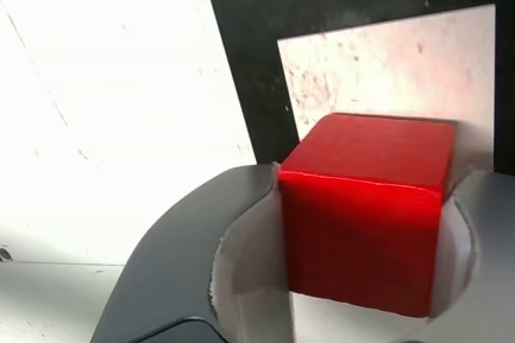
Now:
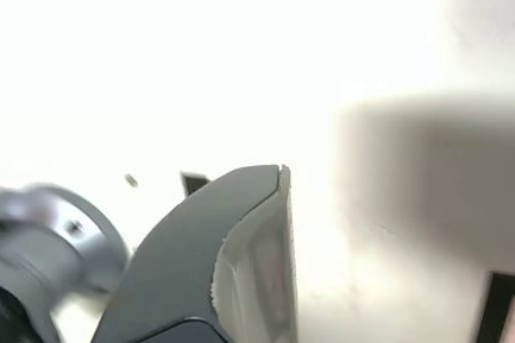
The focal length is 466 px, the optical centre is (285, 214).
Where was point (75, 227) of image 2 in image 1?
out of view
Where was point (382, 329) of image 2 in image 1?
[138, 181]
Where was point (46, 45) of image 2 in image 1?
out of view
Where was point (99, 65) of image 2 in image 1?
out of view
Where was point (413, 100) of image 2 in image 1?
out of view
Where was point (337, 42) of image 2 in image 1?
out of view
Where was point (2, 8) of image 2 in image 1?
out of view
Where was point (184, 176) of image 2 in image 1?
out of view
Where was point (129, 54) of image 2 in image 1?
out of view
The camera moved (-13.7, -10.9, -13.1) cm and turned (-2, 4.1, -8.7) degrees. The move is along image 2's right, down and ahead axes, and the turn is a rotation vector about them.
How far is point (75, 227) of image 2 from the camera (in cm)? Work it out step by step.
In image 1: out of view, so can't triangulate
Depth ≈ 33.9 cm
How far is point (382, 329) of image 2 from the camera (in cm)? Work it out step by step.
In image 1: (138, 181)
Lens distortion: small
Corrected for the turn = (138, 181) rotated by (2, -4.1, 8.7) degrees = (108, 139)
Parallax in x = 108 − 382 = -274 px
Pixels from centre = 108 − 285 = -177 px
Depth = (focal length × move right − pixels from centre × move ahead) ÷ parallax = (466 × (-13.7) − (-177) × (-13.1)) ÷ (-274) = (-6384.2 − 2318.7) ÷ (-274) = -8702.9 ÷ (-274) = 31.8 cm
